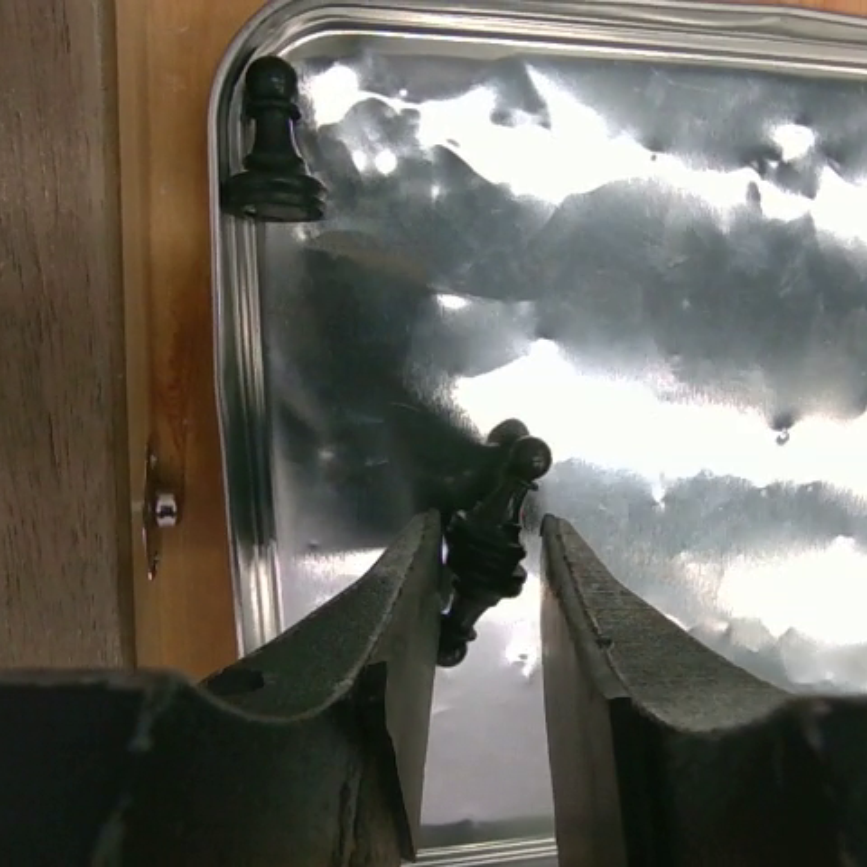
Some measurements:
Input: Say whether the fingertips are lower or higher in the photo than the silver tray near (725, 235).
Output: Lower
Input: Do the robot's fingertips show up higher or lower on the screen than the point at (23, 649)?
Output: Higher
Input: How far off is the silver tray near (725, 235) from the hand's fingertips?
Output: About 7.3 cm
